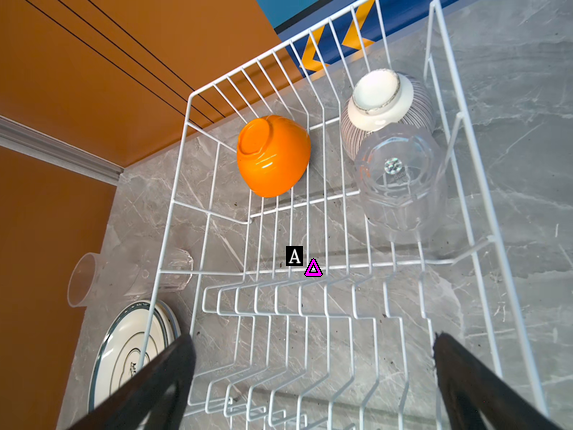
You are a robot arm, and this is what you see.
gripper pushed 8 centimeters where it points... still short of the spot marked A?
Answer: Yes
